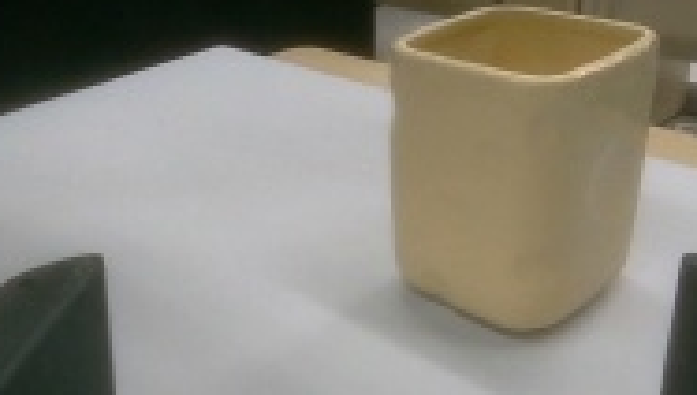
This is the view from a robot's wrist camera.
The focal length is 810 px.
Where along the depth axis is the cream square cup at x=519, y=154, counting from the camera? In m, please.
about 0.288 m
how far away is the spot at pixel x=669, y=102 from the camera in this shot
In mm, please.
about 1553 mm
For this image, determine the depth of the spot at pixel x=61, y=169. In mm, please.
about 505 mm
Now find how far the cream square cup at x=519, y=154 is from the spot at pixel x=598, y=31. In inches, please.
about 3.3 in
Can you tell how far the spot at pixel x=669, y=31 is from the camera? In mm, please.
about 1493 mm
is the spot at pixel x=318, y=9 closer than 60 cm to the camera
no
